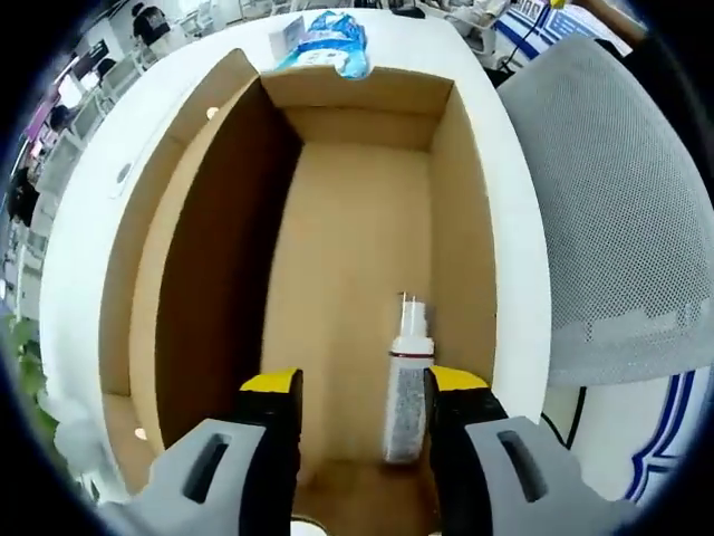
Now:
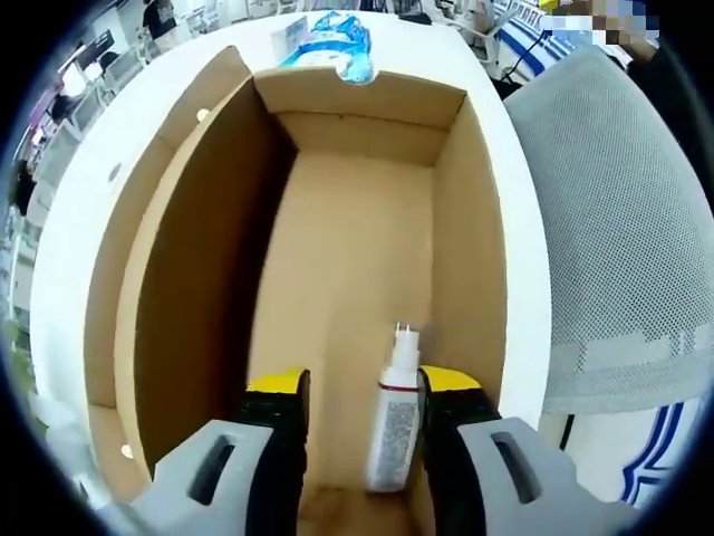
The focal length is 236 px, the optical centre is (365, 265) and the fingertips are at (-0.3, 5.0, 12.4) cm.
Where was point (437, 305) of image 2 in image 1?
[436, 284]
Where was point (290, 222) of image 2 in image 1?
[299, 211]
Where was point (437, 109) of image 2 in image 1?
[428, 99]
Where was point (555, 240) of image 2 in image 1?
[553, 219]
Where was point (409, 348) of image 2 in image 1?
[417, 318]
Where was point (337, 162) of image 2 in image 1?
[340, 152]
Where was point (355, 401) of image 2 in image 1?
[365, 375]
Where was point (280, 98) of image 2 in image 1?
[285, 95]
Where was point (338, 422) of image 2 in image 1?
[349, 397]
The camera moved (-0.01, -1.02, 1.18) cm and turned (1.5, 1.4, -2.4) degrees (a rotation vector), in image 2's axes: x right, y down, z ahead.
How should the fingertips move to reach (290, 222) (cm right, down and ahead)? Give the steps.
Match in image 1: (299, 211)
Lens distortion: small
Corrected for the turn = (299, 211) rotated by (-1.5, -1.4, 2.4) degrees = (295, 214)
Disparity in y = 214 - 222 = -8 px, too small to triangulate
Depth by eye ~ 17.4 cm
Right of the camera ~ -5.8 cm
Down from the camera ~ -3.3 cm
Offset = (right, down, depth) - fingertips = (-5.8, -3.3, 17.4) - (-0.3, 5.0, 12.4) = (-5.5, -8.3, 5.0) cm
Would the fingertips close on that exact spot? no
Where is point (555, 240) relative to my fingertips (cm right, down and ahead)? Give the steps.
Match in image 1: (553, 219)
Lens distortion: too large to triangulate
Depth by eye ~ 20.2 cm
Right of the camera ~ 21.4 cm
Down from the camera ~ -2.8 cm
Offset = (right, down, depth) - fingertips = (21.4, -2.8, 20.2) - (-0.3, 5.0, 12.4) = (21.7, -7.8, 7.8) cm
Would the fingertips close on that exact spot? no
